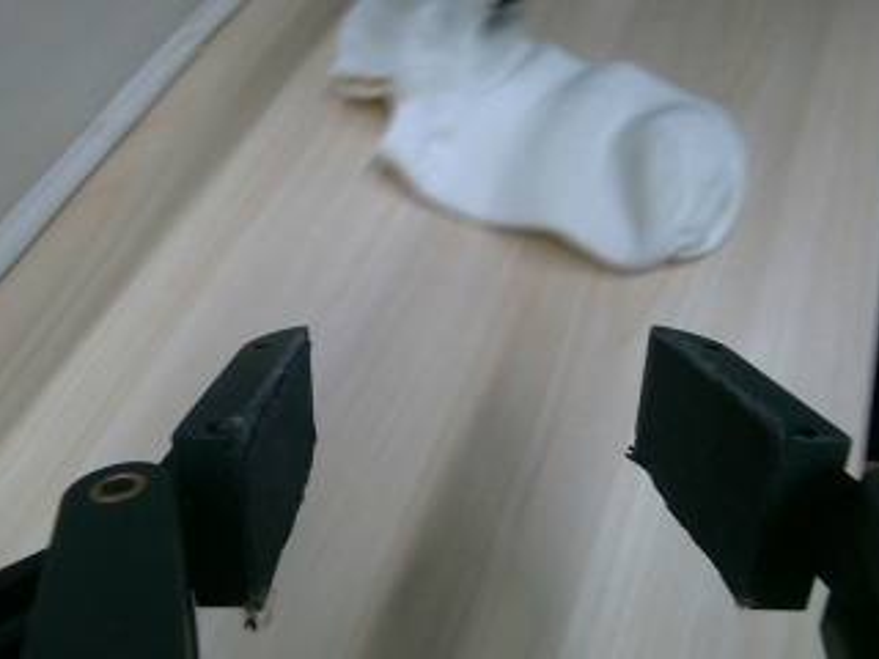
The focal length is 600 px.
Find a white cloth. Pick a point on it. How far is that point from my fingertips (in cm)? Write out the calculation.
Where the fingertips would meet: at (476, 369), depth ≈ 11.4 cm
White cloth: at (556, 144), depth ≈ 20.5 cm
Forward = object depth - fingertip depth = 20.5 - 11.4 = 9.1 cm
Right of the fingertips ≈ 3.5 cm
Down from the fingertips ≈ -7.2 cm
Total distance = √(forward² + right² + down²) = √(9.1² + 3.5² + (-7.2)²) = 12.1 cm
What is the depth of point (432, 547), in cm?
14.9
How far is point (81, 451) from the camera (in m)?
0.158
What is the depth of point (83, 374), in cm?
16.7
